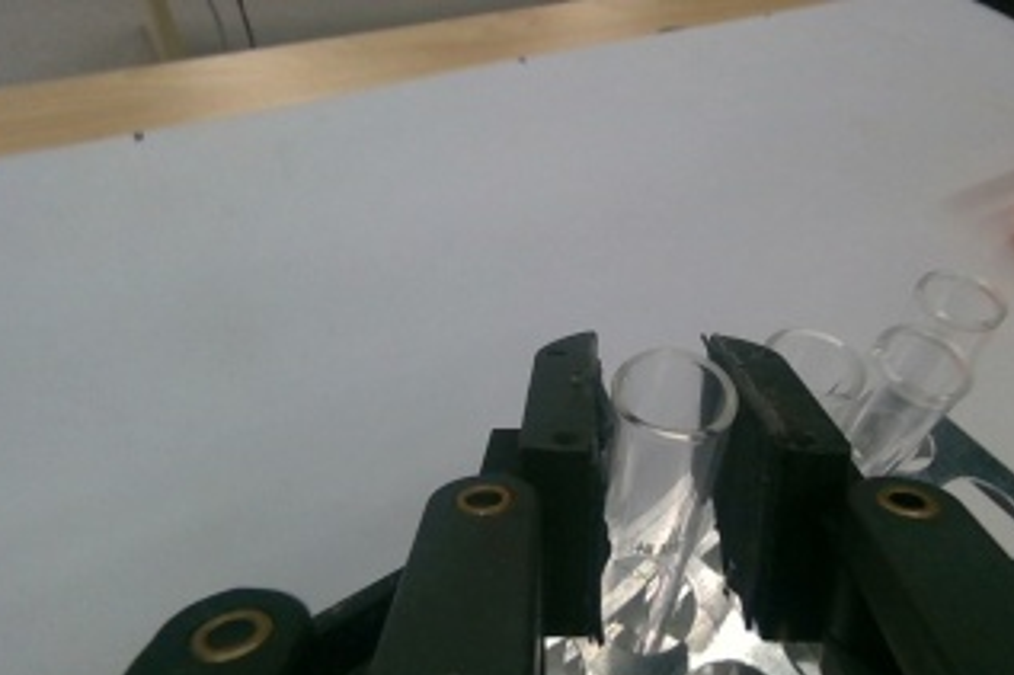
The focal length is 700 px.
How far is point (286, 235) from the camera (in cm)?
27.8
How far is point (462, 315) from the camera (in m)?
0.261
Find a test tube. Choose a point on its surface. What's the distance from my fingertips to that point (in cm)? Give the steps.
Where the fingertips would meet: pixel (644, 396), depth ≈ 11.2 cm
Test tube: pixel (673, 395), depth ≈ 10.0 cm
Ahead = object depth - fingertip depth = 10.0 - 11.2 = -1.2 cm
Right of the fingertips ≈ 0.3 cm
Down from the fingertips ≈ 0.0 cm
Distance = √(ahead² + right² + down²) = √((-1.2)² + 0.3² + 0.0²) = 1.2 cm
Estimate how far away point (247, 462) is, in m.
0.209
